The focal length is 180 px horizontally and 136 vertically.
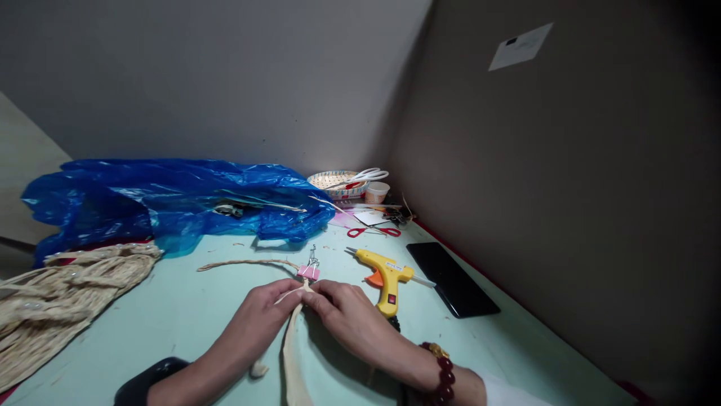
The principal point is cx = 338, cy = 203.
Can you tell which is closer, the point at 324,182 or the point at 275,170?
the point at 275,170

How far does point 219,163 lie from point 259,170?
78 mm

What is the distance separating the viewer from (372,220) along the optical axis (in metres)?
0.448

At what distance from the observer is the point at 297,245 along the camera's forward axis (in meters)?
0.356

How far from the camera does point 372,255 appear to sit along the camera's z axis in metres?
0.316

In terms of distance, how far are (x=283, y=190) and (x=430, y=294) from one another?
41.2cm

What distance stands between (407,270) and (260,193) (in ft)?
1.287

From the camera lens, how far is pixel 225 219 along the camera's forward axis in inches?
15.08

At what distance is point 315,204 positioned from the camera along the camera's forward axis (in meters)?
0.407

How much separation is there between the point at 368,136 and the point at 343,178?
18.1cm

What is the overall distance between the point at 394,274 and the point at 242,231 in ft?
1.062

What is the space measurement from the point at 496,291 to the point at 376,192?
0.340 metres

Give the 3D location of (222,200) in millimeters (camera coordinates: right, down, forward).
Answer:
(-275, -8, 415)

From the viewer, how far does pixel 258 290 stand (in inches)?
8.09

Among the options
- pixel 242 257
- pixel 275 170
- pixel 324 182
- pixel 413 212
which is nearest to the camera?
pixel 242 257

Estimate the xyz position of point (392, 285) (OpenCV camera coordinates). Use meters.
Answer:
(0.081, 0.166, 0.266)

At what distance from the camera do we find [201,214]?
371 millimetres

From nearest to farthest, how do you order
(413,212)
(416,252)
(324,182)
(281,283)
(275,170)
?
(281,283) → (416,252) → (275,170) → (413,212) → (324,182)

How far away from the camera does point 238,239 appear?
1.178 feet

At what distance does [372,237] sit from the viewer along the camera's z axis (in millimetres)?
391

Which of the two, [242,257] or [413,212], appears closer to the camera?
[242,257]

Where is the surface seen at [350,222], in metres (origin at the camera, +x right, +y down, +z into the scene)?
(0.027, 0.063, 0.435)

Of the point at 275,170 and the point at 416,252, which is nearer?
the point at 416,252
